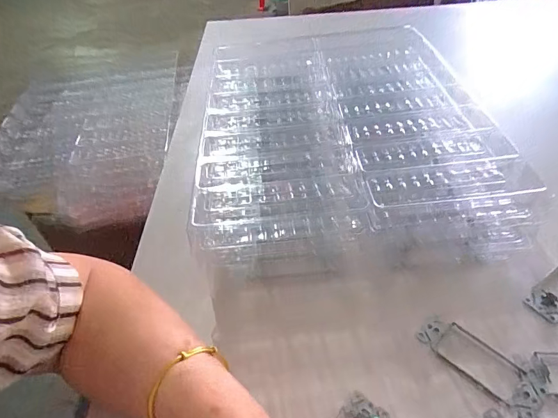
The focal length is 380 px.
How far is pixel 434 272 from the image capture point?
16.05 inches

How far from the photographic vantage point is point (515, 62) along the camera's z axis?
1081 mm

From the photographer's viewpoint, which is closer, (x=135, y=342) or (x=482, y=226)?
(x=135, y=342)

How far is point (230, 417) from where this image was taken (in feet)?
0.778

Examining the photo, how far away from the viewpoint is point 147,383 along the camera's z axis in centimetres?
27.7

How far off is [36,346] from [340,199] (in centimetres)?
28.8

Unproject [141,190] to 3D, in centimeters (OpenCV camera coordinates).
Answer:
(-25.7, -3.5, 73.0)

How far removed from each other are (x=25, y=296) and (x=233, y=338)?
18.1cm

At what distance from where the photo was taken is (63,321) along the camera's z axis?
0.984 ft

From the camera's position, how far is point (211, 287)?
1.379 feet

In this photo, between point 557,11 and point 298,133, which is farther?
point 557,11

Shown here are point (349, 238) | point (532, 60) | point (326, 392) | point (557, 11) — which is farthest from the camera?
point (532, 60)

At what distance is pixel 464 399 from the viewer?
0.313 metres

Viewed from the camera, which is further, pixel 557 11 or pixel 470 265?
pixel 557 11

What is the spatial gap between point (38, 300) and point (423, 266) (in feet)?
1.154

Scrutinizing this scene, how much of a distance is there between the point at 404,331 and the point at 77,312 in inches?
11.45

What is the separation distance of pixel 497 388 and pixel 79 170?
707 mm

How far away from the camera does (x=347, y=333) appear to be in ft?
1.209

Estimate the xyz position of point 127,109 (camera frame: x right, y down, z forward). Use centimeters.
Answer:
(-31.8, -20.9, 82.2)

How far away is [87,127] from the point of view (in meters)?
0.795

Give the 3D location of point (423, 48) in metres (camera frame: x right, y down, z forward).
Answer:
(0.219, -0.241, 0.572)

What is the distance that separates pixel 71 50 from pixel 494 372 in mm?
2589

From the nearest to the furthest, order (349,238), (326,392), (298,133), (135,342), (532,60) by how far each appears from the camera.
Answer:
(135,342) < (326,392) < (349,238) < (298,133) < (532,60)
